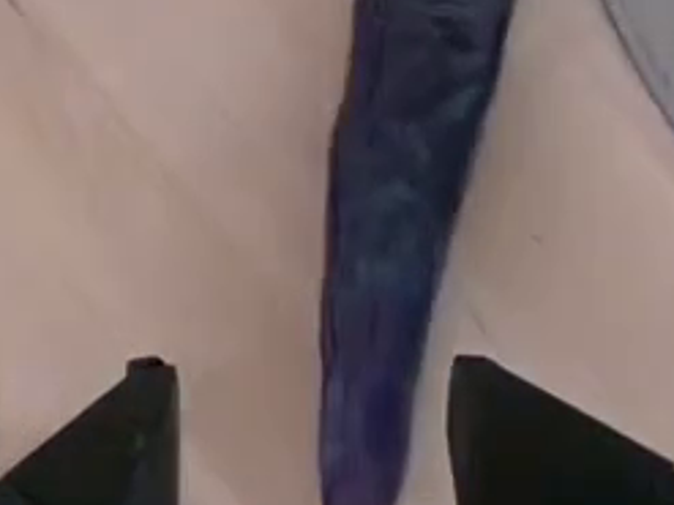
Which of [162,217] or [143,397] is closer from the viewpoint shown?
[143,397]

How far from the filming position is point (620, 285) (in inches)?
8.84

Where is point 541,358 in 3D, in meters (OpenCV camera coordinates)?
(0.050, 0.027, 0.230)

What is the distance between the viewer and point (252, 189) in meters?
0.230

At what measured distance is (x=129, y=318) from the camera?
0.240 metres

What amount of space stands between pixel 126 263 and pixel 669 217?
5.39 inches

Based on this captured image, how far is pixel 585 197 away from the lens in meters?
0.222

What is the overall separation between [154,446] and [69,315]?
17.3 cm

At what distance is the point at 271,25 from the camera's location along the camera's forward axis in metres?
0.221

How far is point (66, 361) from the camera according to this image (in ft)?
0.803

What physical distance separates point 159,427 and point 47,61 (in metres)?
0.171

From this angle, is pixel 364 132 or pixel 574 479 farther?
pixel 364 132

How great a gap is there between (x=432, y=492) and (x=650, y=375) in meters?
0.062

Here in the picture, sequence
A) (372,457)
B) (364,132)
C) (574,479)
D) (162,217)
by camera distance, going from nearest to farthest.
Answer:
(574,479) < (364,132) < (372,457) < (162,217)

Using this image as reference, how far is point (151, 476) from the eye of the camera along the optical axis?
0.078 meters

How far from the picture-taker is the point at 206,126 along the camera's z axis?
228mm

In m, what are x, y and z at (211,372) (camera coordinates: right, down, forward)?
(-0.035, 0.033, 0.241)

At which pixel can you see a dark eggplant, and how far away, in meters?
(402, 192), 0.194 meters
